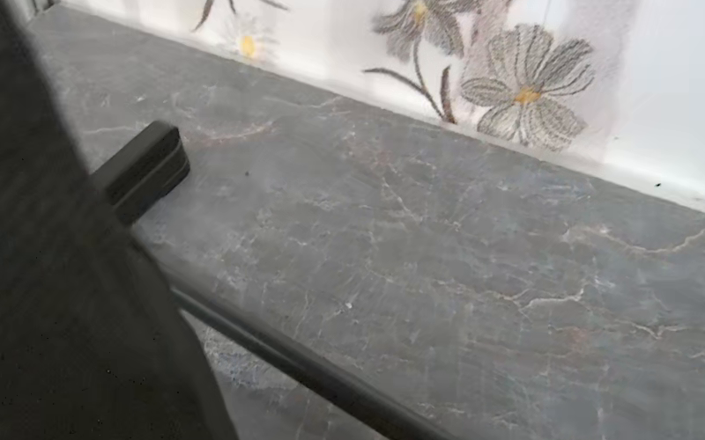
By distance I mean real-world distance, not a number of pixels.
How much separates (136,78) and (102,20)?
132 millimetres

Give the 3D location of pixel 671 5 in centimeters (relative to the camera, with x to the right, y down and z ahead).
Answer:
(21.3, -13.7, 46.0)

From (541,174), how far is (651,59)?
0.343ft

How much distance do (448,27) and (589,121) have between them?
0.443 ft

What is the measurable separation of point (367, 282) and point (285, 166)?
0.443ft

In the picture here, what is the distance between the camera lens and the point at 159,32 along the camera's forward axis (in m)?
0.685

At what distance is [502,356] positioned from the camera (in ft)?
1.285

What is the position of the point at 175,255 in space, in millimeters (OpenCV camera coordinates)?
(-136, 25, 436)

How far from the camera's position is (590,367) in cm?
39.0

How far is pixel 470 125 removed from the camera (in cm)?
58.0

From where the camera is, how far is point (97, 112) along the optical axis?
0.557 metres

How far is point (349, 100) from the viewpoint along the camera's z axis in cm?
56.9

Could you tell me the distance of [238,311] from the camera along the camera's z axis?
1.317 feet

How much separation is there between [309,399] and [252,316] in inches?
2.77

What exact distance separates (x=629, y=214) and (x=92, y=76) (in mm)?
505

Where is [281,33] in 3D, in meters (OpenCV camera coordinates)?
(-0.078, -0.180, 0.618)

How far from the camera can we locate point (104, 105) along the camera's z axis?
1.860 feet

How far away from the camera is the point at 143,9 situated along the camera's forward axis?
68.1 cm
